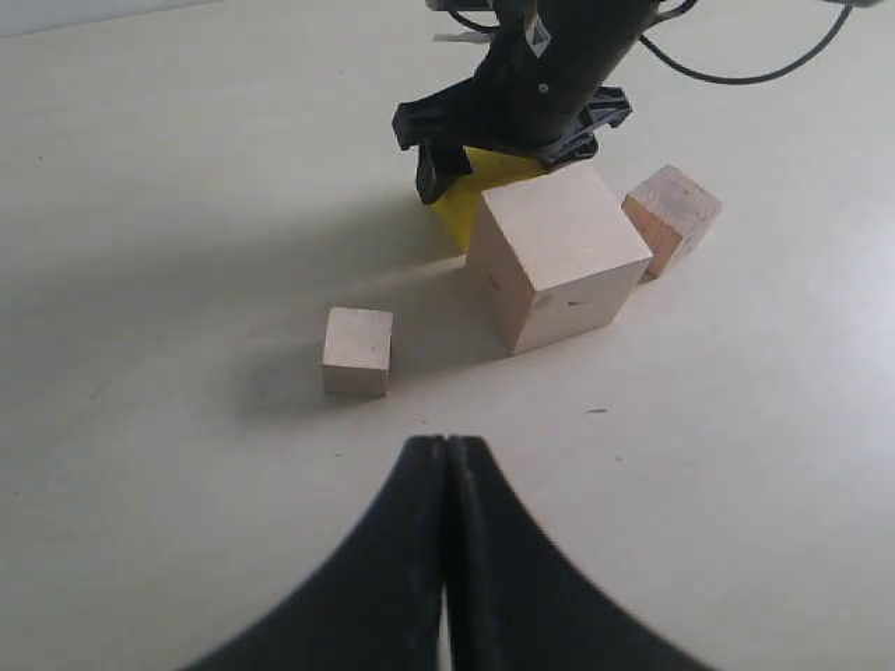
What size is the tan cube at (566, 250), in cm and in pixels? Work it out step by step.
True span ≈ 10.2 cm
Edge pixels: (480, 279), (633, 229)
Span in the image = √((633 - 480)² + (279 - 229)²) = 161 px
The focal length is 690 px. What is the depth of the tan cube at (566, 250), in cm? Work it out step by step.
Depth = focal length × true span / span in the image = 690 × 10.2 / 161 = 43.7 cm
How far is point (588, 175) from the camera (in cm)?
44.1
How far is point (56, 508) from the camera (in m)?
0.38
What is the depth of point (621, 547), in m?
0.39
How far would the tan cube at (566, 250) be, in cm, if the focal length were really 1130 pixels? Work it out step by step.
Depth = focal length × true span / span in the image = 1130 × 10.2 / 161 = 71.6 cm
